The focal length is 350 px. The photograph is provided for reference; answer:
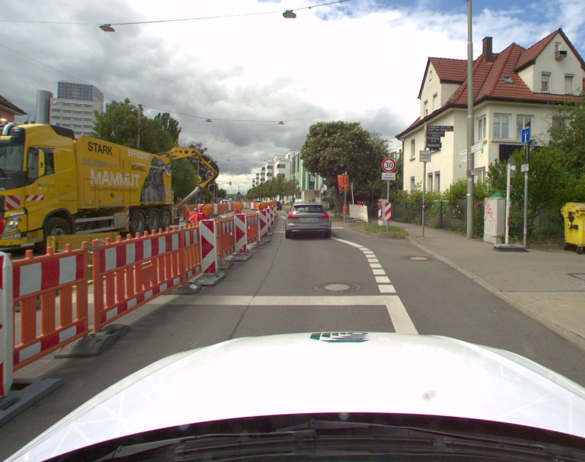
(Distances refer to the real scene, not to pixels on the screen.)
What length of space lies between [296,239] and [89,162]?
7555 mm

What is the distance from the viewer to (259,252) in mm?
10273

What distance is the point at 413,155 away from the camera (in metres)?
28.6

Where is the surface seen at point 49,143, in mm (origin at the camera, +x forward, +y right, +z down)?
(10901, -6884, -2530)

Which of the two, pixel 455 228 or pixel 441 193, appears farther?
pixel 441 193

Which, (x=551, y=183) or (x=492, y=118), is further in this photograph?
(x=492, y=118)

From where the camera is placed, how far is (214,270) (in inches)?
282

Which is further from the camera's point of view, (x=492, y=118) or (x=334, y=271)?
(x=492, y=118)

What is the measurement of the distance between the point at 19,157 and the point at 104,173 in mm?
2326

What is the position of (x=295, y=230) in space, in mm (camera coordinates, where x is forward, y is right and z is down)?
(13345, 189, -33)

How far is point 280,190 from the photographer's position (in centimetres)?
7620

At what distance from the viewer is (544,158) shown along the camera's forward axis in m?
10.3

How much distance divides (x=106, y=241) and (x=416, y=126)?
86.1 ft

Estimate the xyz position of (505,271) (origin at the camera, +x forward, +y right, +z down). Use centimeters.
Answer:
(673, 431, 81)

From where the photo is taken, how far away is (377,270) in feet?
24.6

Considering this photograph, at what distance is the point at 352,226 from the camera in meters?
18.0

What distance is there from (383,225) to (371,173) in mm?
9544

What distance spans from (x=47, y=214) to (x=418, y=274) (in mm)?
10179

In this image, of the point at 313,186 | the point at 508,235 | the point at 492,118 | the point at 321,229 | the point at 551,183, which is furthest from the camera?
the point at 313,186

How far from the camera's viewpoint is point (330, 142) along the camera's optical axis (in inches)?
942

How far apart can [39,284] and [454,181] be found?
22.0 metres

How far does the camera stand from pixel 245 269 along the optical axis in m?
8.08

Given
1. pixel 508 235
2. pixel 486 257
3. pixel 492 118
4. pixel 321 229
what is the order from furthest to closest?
pixel 492 118 > pixel 321 229 > pixel 508 235 > pixel 486 257
